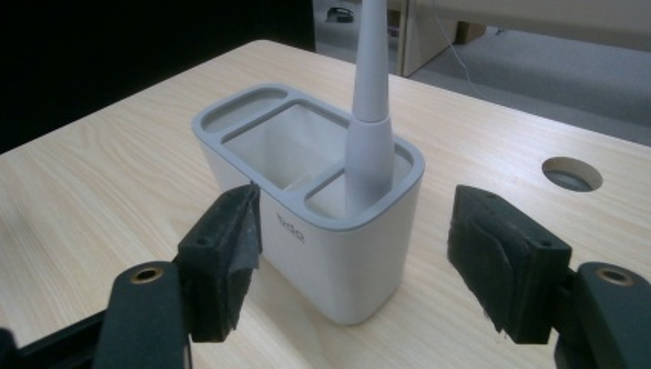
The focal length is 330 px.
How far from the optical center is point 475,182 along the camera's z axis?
318 mm

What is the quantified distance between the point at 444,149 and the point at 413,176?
208 millimetres

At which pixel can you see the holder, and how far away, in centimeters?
(307, 200), 17.5 centimeters

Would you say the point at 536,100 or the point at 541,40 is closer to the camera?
the point at 536,100

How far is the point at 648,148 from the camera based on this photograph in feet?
1.094

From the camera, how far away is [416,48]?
167.0 cm

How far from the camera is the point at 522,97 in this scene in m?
1.528

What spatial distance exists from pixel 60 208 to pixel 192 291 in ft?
1.186

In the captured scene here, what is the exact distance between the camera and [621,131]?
1.309m

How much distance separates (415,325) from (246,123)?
0.577ft

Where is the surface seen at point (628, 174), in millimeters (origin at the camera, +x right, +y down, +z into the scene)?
(285, -9, 311)

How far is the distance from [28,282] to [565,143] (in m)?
0.519

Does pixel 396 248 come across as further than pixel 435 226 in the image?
No

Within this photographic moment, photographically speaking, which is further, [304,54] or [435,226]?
[304,54]

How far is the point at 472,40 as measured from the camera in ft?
6.495

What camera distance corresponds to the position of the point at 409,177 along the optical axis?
0.167 meters

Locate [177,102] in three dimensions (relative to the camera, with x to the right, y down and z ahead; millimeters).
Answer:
(-211, -117, 476)

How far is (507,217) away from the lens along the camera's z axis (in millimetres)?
77
